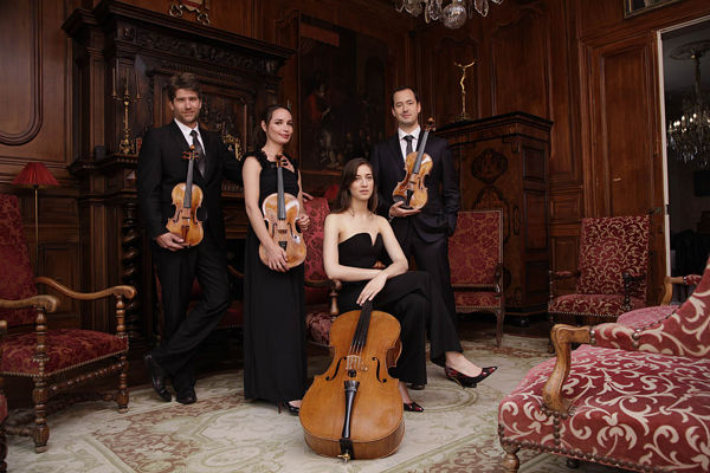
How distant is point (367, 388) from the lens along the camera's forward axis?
1.96 meters

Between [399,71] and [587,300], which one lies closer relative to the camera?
[587,300]

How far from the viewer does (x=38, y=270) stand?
4.63 metres

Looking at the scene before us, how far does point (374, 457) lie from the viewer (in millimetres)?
1967

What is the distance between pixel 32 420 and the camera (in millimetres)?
2549

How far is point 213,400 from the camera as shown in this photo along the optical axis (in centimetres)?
292

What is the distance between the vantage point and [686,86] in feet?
30.2

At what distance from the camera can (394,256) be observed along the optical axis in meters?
2.79

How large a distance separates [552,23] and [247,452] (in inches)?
236

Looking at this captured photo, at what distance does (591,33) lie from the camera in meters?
5.76

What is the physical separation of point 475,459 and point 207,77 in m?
4.66

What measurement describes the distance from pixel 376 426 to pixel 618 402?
864mm

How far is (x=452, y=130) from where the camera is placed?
624cm

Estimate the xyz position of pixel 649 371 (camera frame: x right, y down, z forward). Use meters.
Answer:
(0.92, 0.42, 1.59)

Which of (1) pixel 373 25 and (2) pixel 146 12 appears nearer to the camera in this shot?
(2) pixel 146 12

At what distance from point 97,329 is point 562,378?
4435 mm

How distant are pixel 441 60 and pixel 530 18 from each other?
1.38 meters

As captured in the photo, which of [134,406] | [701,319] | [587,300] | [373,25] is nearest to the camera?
[701,319]

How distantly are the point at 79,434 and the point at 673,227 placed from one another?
1162 cm

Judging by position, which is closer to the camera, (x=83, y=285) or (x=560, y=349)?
(x=560, y=349)

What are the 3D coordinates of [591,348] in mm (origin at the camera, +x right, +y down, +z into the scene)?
(938, 444, 2023)

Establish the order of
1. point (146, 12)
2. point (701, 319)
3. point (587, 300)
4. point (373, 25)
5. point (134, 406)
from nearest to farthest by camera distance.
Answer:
point (701, 319)
point (134, 406)
point (587, 300)
point (146, 12)
point (373, 25)

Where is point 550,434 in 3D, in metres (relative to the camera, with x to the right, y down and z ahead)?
(0.54, 0.55, 1.42)
